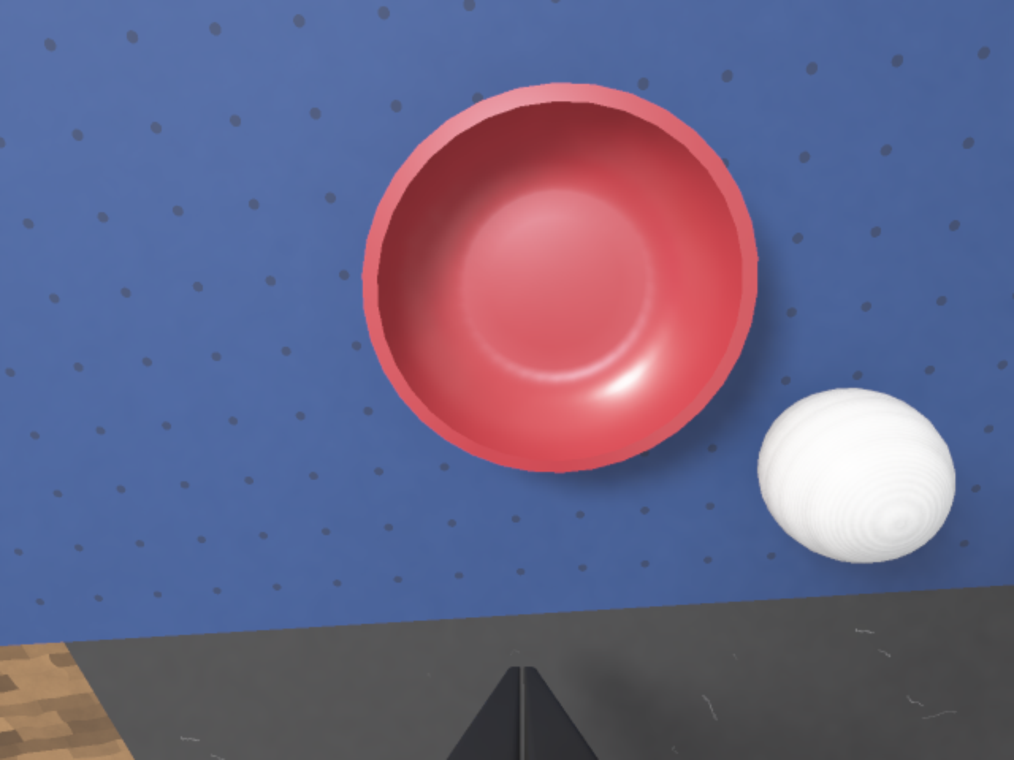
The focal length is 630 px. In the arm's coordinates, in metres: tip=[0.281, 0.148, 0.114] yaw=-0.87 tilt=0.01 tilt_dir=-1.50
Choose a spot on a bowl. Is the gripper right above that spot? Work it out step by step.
Bowl: pixel (560, 277)
Spot straight below the gripper: (520, 593)
Error right in the image: about 0.009 m
Error up in the image: about 0.090 m
Image right, in the arm's axes = (cos(yaw), sin(yaw)) = (cos(-0.87), sin(-0.87)) = (0.645, -0.764)
Image up, in the arm's axes = (-sin(yaw), cos(yaw)) = (0.764, 0.645)
Move = error right * image right + error up * image up = 0.009 * (0.645, -0.764) + 0.090 * (0.764, 0.645) = (0.075, 0.051) m
New position = tip + move = (0.281, 0.148) + (0.075, 0.051) = (0.356, 0.199) m
Distance to move = sqrt(0.075^2 + 0.051^2) = 0.091 m
Lined up (within 0.02 m)? 0.091 >= 0.02, so no
